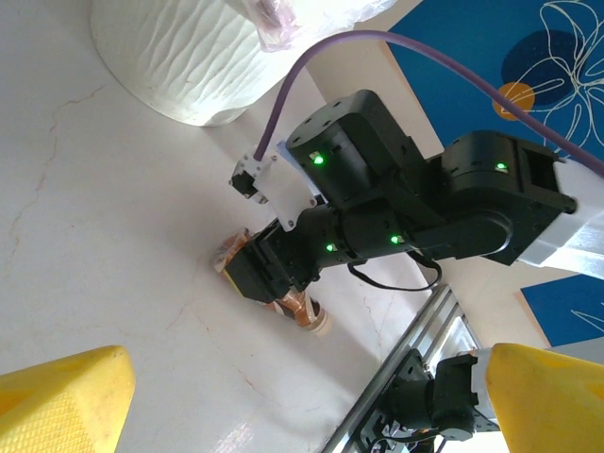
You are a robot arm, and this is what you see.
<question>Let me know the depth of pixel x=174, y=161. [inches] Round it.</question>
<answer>~17 inches</answer>
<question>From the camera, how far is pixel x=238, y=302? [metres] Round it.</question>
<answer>~0.43 metres</answer>
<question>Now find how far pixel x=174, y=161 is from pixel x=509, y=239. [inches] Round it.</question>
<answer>~14 inches</answer>
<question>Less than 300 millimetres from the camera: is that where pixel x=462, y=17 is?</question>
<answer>Nope</answer>
